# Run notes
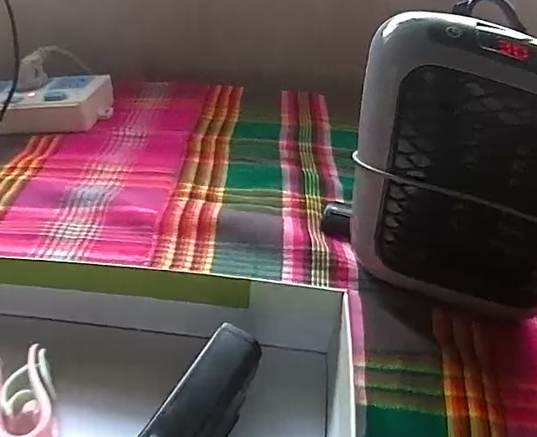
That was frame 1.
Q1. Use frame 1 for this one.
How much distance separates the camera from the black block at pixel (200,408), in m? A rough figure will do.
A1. 0.15 m

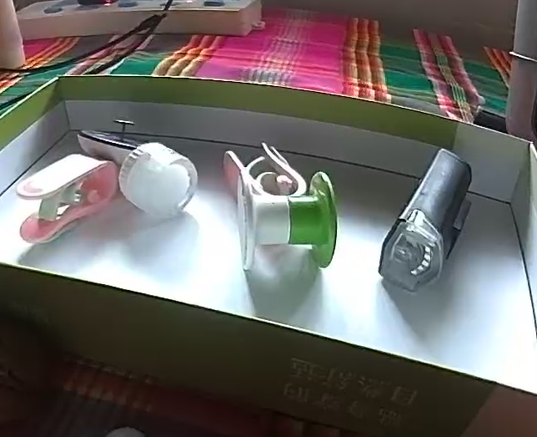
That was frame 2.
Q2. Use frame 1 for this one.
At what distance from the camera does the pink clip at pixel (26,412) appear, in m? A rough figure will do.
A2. 0.15 m

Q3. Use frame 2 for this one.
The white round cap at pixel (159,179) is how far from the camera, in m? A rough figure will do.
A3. 0.19 m

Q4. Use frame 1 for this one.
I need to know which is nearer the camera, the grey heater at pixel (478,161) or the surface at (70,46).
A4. The grey heater at pixel (478,161)

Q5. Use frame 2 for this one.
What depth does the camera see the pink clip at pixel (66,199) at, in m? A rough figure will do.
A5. 0.19 m

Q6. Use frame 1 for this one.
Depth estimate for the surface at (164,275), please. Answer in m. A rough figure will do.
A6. 0.20 m

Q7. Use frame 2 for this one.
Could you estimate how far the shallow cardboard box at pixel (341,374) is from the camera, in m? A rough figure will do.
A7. 0.12 m

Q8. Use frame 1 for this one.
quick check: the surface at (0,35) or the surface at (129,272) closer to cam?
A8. The surface at (129,272)

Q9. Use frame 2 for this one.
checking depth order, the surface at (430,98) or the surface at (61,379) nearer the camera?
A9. The surface at (61,379)

